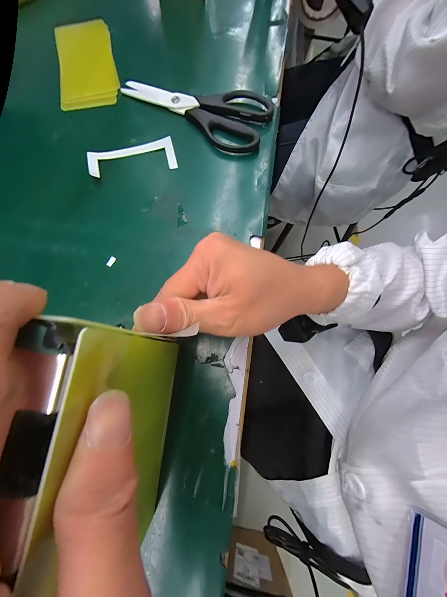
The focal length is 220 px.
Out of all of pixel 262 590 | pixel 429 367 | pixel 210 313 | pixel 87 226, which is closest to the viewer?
pixel 210 313

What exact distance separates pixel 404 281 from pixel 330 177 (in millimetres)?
371

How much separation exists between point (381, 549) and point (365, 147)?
0.608 metres

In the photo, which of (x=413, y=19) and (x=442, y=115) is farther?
(x=442, y=115)

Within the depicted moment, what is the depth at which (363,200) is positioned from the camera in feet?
1.768

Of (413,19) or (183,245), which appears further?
(413,19)

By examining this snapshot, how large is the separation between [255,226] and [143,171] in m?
0.144

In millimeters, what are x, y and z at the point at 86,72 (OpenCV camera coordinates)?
(-175, -287, 277)

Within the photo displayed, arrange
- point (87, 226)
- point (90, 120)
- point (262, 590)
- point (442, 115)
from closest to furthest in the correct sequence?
1. point (87, 226)
2. point (90, 120)
3. point (442, 115)
4. point (262, 590)

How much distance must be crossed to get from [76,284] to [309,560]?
50.5cm

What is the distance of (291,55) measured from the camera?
600 mm

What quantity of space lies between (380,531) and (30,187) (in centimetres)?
48.5

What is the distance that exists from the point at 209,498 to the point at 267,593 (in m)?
0.717

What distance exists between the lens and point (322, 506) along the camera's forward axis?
0.285 metres

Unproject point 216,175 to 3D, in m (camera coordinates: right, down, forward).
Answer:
(-0.008, -0.145, 0.257)

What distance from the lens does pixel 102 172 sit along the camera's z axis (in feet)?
0.809

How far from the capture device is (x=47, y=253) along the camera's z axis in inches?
8.84

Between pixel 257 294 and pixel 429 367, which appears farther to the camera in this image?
pixel 429 367

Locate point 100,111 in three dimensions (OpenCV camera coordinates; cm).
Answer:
(-15.5, -23.4, 27.3)

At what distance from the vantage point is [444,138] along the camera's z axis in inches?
17.15

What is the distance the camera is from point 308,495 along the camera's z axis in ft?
0.966

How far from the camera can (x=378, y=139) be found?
0.440 metres

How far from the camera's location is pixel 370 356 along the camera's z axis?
29.6 cm
